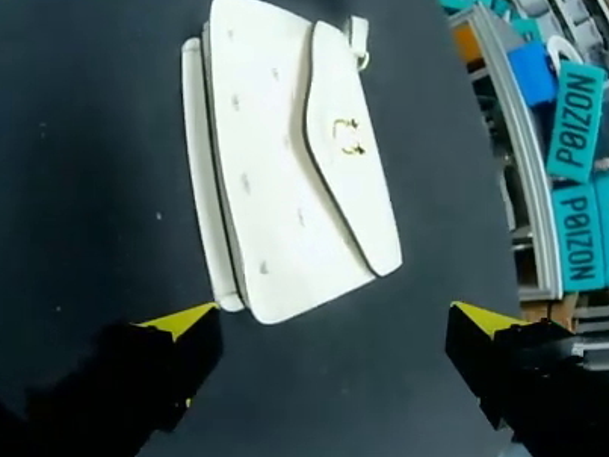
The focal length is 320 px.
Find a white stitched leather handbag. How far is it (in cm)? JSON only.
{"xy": [295, 218], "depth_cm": 17.8}
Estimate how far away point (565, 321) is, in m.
0.761
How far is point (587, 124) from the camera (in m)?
0.697
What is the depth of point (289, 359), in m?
0.213
